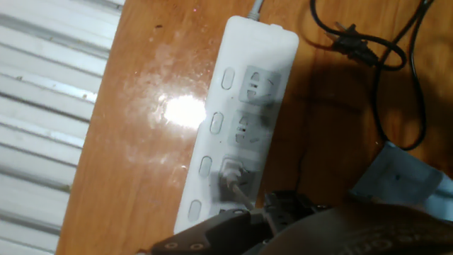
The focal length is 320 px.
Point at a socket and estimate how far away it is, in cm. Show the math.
Position in the image: (241, 106)
Edges: (201, 122), (270, 141)
Apparent size = √((270 - 201)² + (141 - 122)²) = 72 px
Real size ≈ 6.7 cm
Distance = focal length · real size / apparent size = 320 · 6.7 / 72 = 29.8 cm
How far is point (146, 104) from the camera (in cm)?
32.4
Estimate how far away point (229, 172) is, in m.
0.300
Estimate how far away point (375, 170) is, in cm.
32.0
